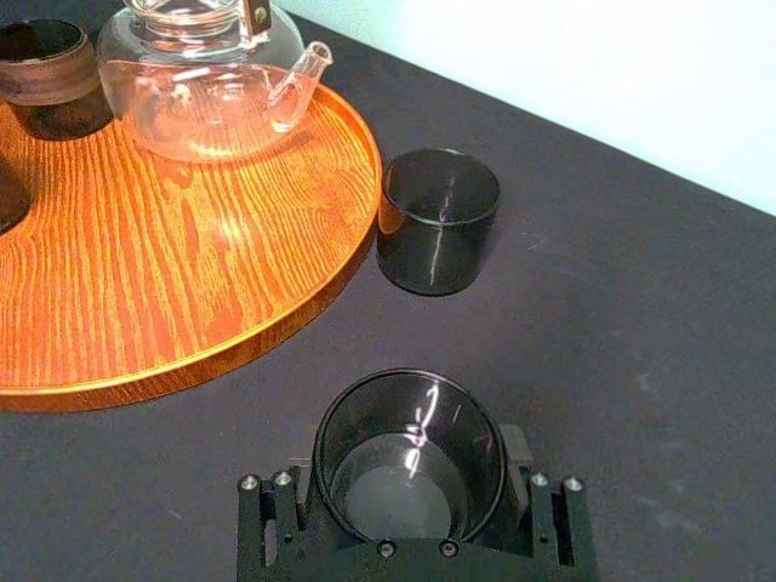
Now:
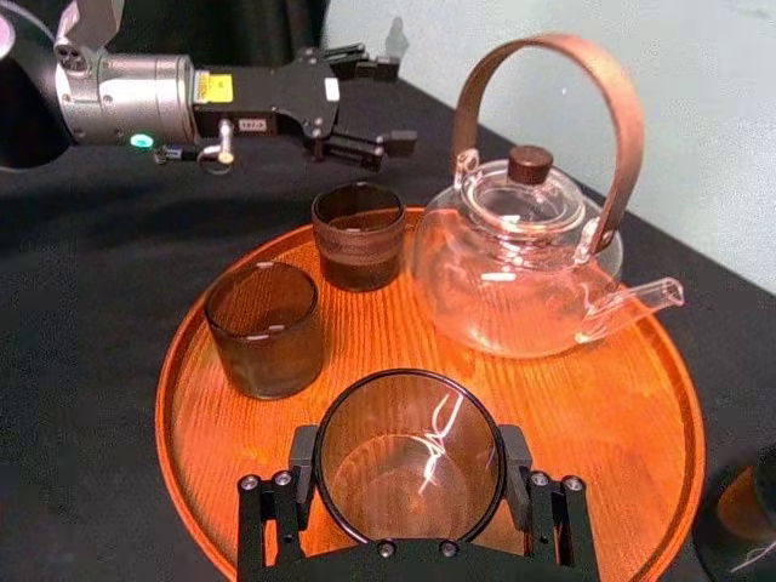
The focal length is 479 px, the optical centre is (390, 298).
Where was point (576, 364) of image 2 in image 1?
[288, 158]
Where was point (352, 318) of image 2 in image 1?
[62, 162]
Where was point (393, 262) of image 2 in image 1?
[96, 101]
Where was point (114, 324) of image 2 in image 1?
out of view
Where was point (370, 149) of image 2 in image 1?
out of view
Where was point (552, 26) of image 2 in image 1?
out of view
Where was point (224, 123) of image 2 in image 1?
out of view
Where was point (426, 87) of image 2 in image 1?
out of view
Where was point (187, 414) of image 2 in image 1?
out of view
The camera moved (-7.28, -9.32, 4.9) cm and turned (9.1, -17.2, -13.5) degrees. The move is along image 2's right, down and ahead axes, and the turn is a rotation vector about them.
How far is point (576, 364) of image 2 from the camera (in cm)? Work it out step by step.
Match in image 1: (288, 158)
Lens distortion: small
With the camera's turn undone = (288, 158) rotated by (-9.1, 17.2, 13.5) degrees = (459, 236)
Disparity in y = 236 − 364 = -128 px
Pixels from centre = 236 − 298 = -62 px
Depth = (focal length × move down − pixels from centre × move ahead) ÷ disparity = (479 × (-9.32) − (-62) × 4.9) ÷ (-128) = (-4464.28 − (-303.8)) ÷ (-128) = -4160.48 ÷ (-128) = 32.5 cm
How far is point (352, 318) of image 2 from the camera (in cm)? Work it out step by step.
Match in image 1: (62, 162)
Lens distortion: small
With the camera's turn undone = (62, 162) rotated by (-9.1, 17.2, 13.5) degrees = (273, 208)
Disparity in y = 208 − 318 = -110 px
Pixels from centre = 208 − 298 = -90 px
Depth = (focal length × move down − pixels from centre × move ahead) ÷ disparity = (479 × (-9.32) − (-90) × 4.9) ÷ (-110) = (-4464.28 − (-441)) ÷ (-110) = -4023.28 ÷ (-110) = 36.6 cm
